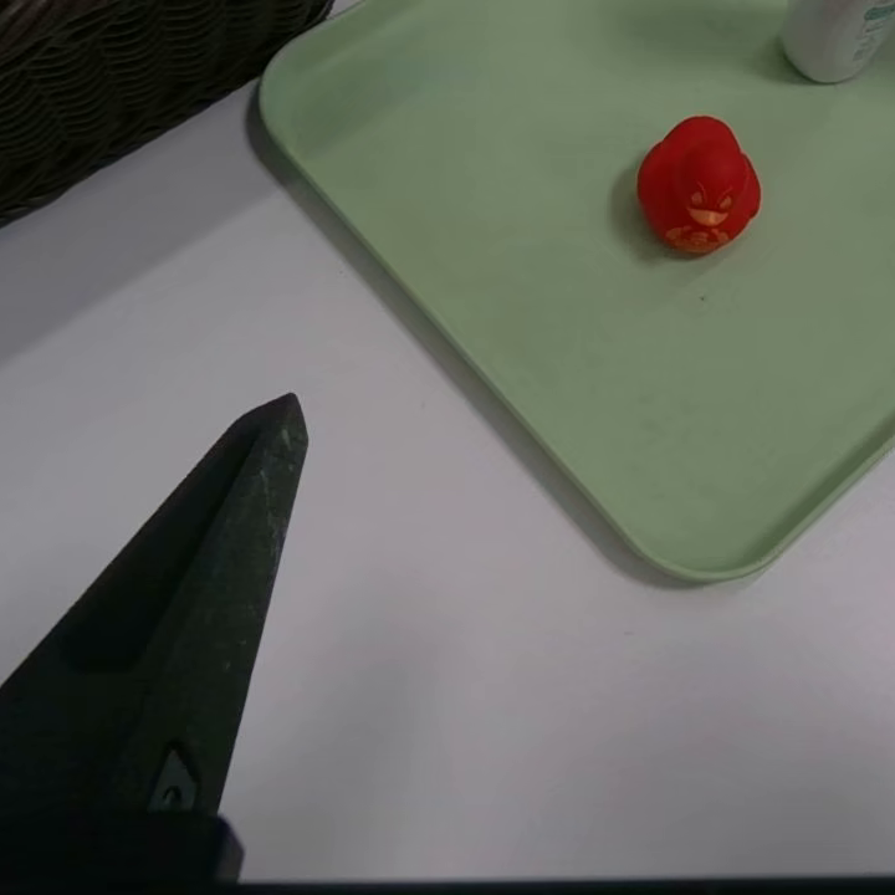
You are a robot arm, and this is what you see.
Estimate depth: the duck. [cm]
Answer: 28.1 centimetres
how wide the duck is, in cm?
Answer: 4.2 centimetres
